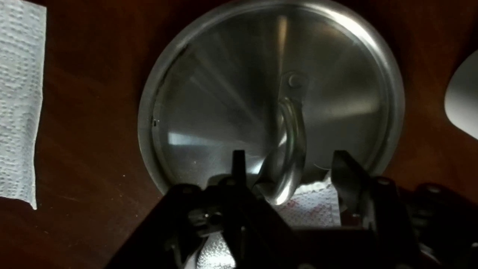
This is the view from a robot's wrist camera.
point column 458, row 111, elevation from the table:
17 mm.
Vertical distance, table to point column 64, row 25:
0 mm.
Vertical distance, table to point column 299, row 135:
29 mm.
